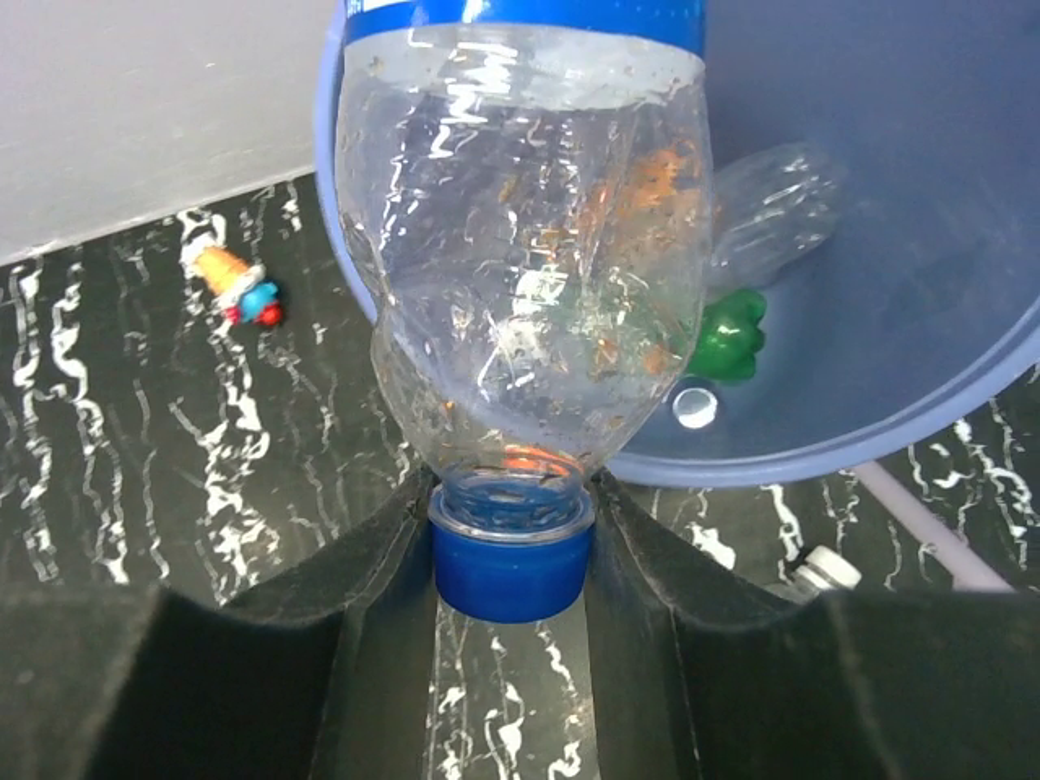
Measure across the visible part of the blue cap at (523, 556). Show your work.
Physical size ≈ 2.7 cm
Endpoints: (434, 554), (587, 559)
Size in the image = sqrt((587 - 434)^2 + (559 - 554)^2) = 153 px
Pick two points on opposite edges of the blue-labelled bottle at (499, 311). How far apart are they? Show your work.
Physical size ≈ 5.0 cm
Endpoints: (379, 311), (699, 311)
Size in the image = 699 - 379 = 320 px
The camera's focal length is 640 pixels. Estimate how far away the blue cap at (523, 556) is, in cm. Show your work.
Distance from the camera = focal length * physical size / size in the image = 640 * 2.7 / 153 = 11.3 cm
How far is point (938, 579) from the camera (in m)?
0.412
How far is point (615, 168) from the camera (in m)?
0.086
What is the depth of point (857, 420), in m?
0.195
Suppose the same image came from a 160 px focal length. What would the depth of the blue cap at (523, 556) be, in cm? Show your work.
Distance from the camera = focal length * physical size / size in the image = 160 * 2.7 / 153 = 2.8 cm
